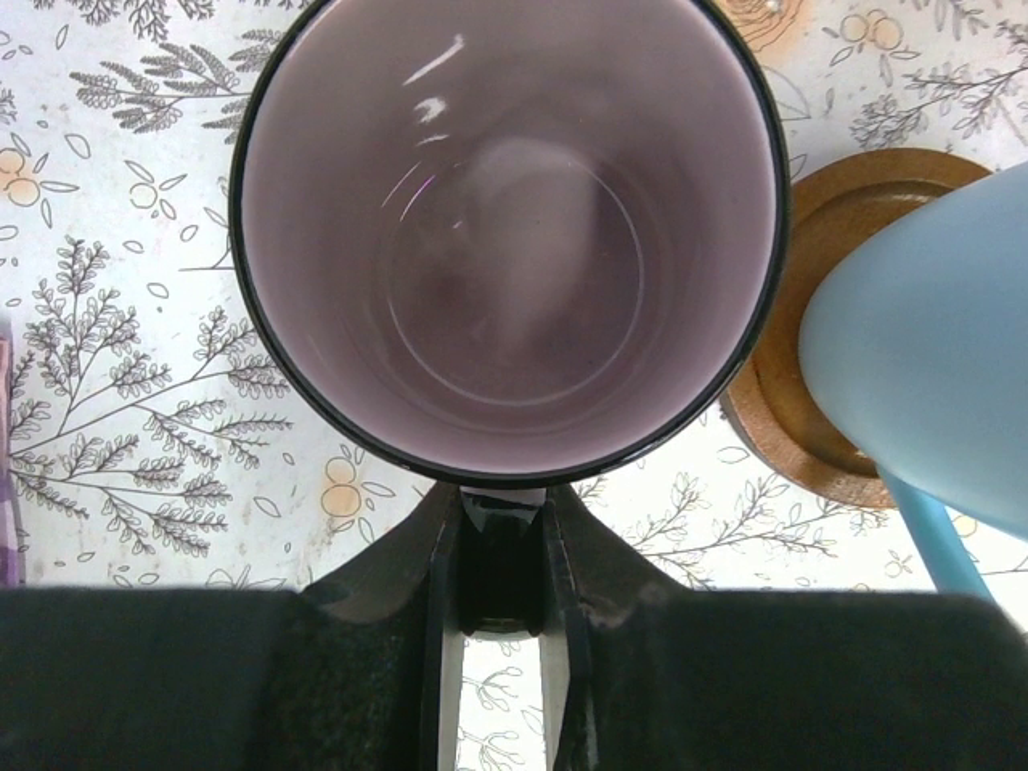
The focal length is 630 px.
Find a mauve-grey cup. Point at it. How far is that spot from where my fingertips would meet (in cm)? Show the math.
Where the fingertips would meet: pixel (501, 472), depth ≈ 14.9 cm
Mauve-grey cup: pixel (506, 241), depth ≈ 15.6 cm
Forward = object depth - fingertip depth = 15.6 - 14.9 = 0.7 cm
Right of the fingertips ≈ 0.1 cm
Down from the fingertips ≈ -5.7 cm
Distance = √(forward² + right² + down²) = √(0.7² + 0.1² + (-5.7)²) = 5.7 cm
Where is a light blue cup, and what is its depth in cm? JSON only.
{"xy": [932, 354], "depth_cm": 11.6}
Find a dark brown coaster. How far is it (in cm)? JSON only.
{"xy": [803, 426], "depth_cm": 19.2}
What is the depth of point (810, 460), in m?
0.192
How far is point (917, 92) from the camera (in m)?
0.191
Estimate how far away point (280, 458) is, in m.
0.200
